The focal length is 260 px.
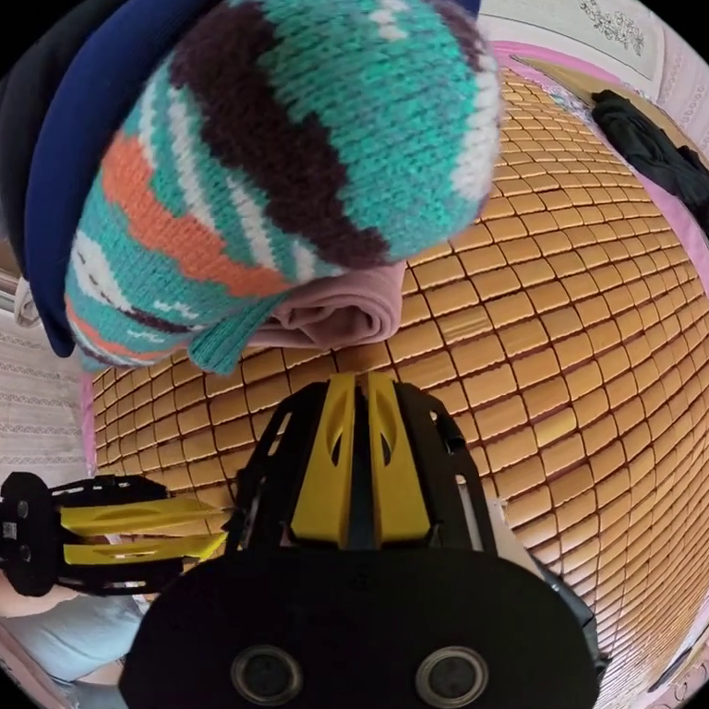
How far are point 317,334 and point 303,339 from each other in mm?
15

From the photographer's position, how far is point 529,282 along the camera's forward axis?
18.9cm

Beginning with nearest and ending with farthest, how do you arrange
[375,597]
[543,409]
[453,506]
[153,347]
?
[375,597] → [453,506] → [153,347] → [543,409]

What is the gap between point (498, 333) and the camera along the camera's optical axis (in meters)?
0.18

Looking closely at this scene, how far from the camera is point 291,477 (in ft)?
0.22

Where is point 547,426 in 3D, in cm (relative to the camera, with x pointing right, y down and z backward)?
(14.9, 5.3, -16.1)

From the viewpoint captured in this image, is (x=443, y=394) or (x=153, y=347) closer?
(x=153, y=347)

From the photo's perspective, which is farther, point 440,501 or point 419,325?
point 419,325

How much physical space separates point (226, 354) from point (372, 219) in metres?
0.13

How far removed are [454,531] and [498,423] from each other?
144 millimetres

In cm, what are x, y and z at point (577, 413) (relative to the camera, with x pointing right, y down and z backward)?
(17.9, 4.4, -15.7)

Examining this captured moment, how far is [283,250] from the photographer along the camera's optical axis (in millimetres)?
75

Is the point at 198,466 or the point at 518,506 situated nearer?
the point at 518,506

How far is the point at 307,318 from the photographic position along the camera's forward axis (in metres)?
0.18

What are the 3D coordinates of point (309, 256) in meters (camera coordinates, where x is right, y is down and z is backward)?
(-0.014, -0.031, -0.079)

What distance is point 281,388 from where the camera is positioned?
208 millimetres

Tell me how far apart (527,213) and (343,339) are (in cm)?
22.4

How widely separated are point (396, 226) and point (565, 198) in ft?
0.96

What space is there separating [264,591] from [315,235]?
8.8cm

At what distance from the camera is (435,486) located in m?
0.07

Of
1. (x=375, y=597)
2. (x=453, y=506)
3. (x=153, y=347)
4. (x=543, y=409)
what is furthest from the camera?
(x=543, y=409)

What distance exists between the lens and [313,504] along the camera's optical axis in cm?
6.1

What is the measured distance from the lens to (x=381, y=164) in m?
0.05
